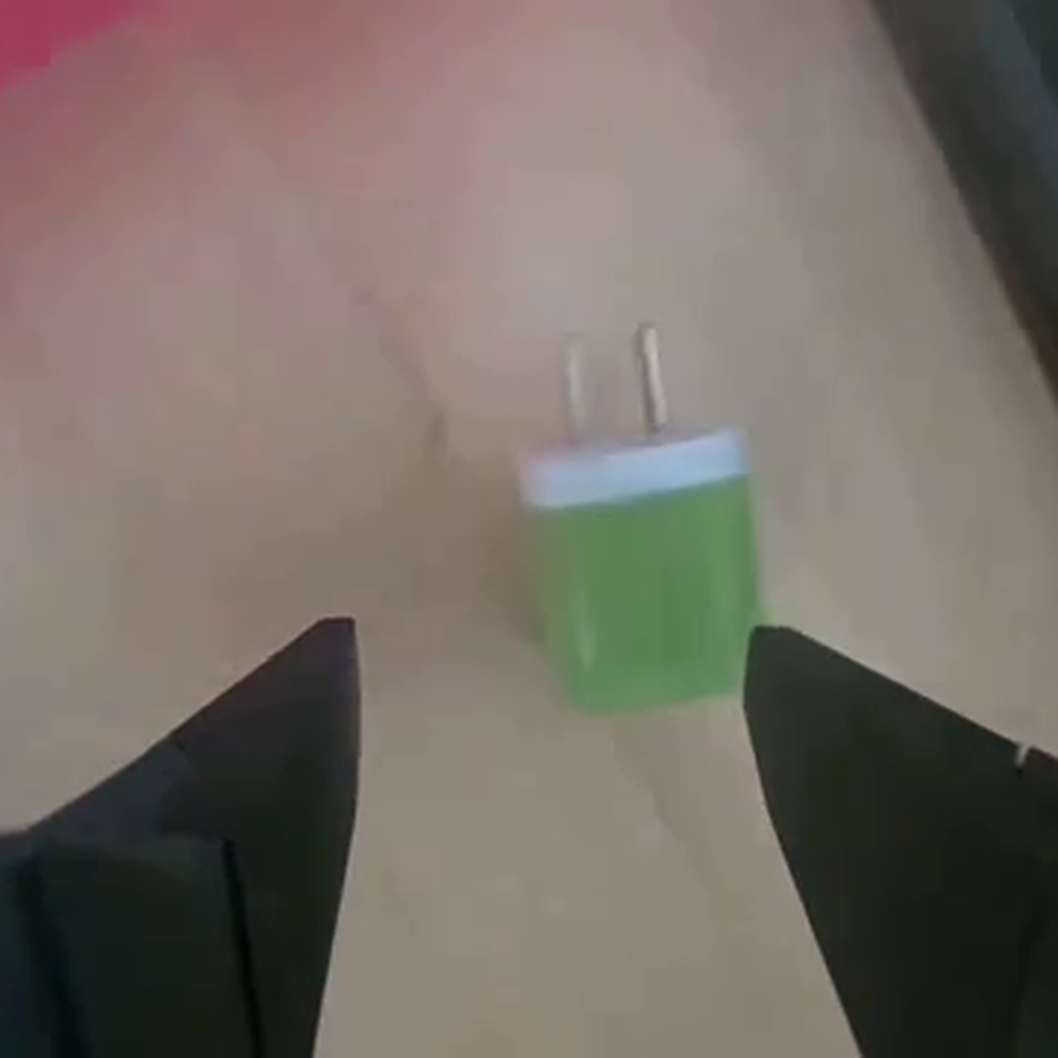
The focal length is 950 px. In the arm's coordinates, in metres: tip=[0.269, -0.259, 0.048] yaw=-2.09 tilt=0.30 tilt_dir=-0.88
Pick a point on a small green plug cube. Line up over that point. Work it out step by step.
Small green plug cube: at (645, 574)
Going straight down, the gripper lands at: (494, 598)
Offset right in the picture ≈ 0.018 m
Offset up in the picture ≈ 0.009 m
Picture right, in the arm's axes = (cos(yaw), sin(yaw)) = (cos(-2.09), sin(-2.09)) = (-0.496, -0.868)
Picture up, in the arm's axes = (-sin(yaw), cos(yaw)) = (0.868, -0.496)
Move = offset right * picture right + offset up * picture up = 0.018 * (-0.496, -0.868) + 0.009 * (0.868, -0.496) = (-0.001, -0.020) m
Goal = tip + move = (0.269, -0.259) + (-0.001, -0.020) = (0.268, -0.279) m
Distance to move = sqrt((-0.001)^2 + (-0.020)^2) = 0.02002 m
Lined up before moving (within 0.02 m)? 0.02002 >= 0.02, so no
